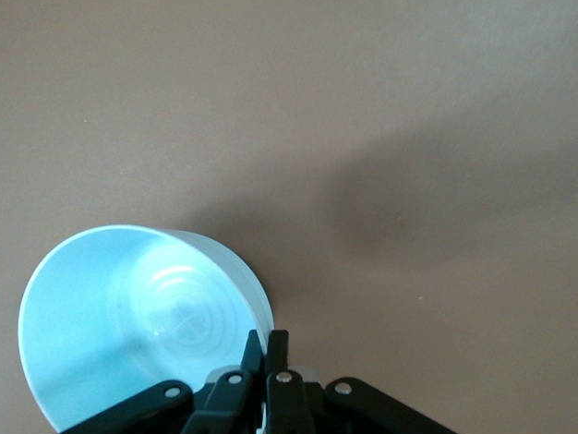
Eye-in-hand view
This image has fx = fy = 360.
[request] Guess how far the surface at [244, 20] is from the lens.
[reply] 29.0 cm
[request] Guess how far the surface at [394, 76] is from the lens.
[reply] 28.2 cm
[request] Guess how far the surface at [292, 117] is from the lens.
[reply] 30.3 cm
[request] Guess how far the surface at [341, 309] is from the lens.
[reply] 34.0 cm
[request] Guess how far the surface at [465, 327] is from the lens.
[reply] 31.9 cm
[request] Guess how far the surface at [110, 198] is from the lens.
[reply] 32.4 cm
